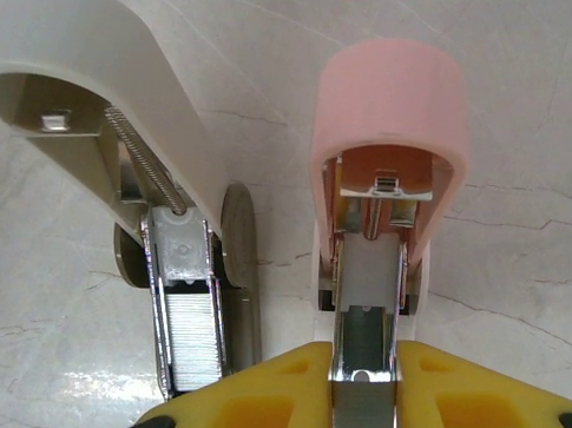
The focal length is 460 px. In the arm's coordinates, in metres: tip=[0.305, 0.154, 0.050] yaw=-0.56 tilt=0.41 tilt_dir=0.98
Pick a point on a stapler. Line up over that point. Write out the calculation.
Stapler: pixel (114, 61)
Spot straight below the gripper: (362, 367)
Gap right in the picture ≈ -0.034 m
Gap up in the picture ≈ 0.056 m
Picture right, in the arm's axes = (cos(yaw), sin(yaw)) = (cos(-0.56), sin(-0.56)) = (0.847, -0.531)
Picture up, in the arm's axes = (-sin(yaw), cos(yaw)) = (0.531, 0.847)
Move = gap right · picture right + gap up · picture up = -0.034 · (0.847, -0.531) + 0.056 · (0.531, 0.847) = (0.001, 0.065) m
Target = tip + move = (0.305, 0.154) + (0.001, 0.065) = (0.306, 0.219) m
Length of the move = √(0.001² + 0.065²) = 0.065 m
Lined up already (within 0.02 m)? 0.065 ≥ 0.02, so no
